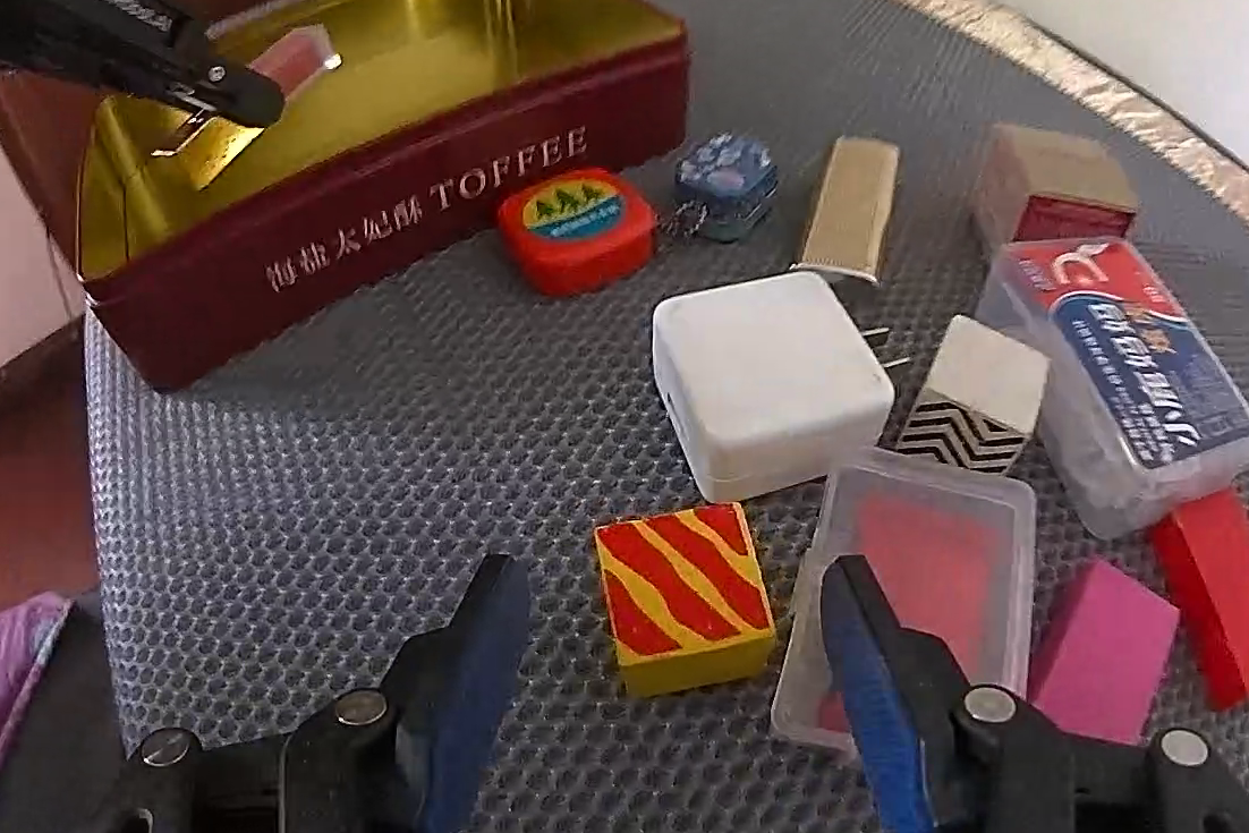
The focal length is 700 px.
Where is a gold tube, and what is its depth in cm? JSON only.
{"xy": [851, 223], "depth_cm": 23.3}
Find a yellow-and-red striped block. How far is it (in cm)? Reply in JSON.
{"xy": [687, 597], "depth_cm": 14.5}
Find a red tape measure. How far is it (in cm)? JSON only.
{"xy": [576, 229], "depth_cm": 23.5}
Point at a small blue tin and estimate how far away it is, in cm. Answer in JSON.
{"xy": [727, 184], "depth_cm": 24.5}
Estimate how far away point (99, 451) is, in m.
0.188
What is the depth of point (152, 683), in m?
0.147
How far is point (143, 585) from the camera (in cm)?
16.3
